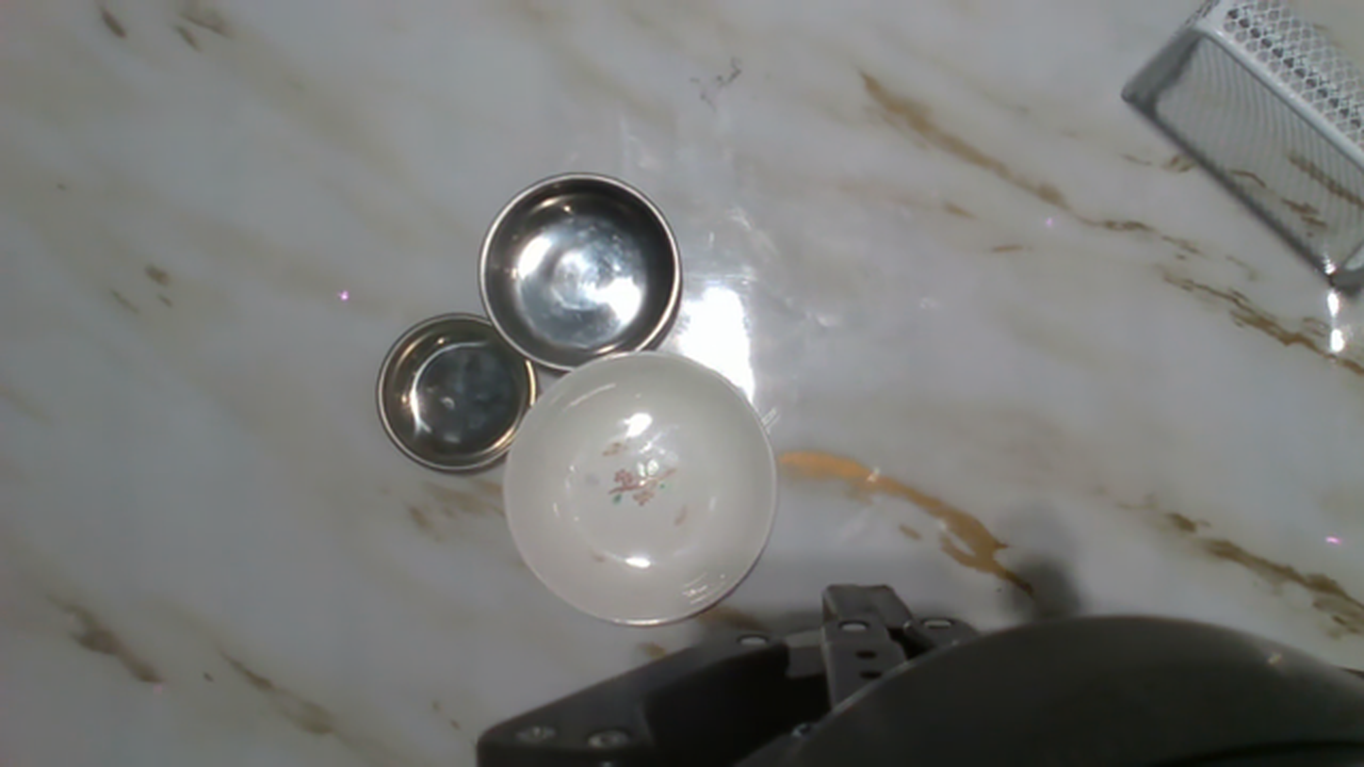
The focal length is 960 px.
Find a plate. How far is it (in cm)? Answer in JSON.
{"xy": [642, 465], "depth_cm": 37.3}
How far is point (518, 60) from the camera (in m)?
0.39
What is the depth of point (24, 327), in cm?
38.8
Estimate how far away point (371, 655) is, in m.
0.37
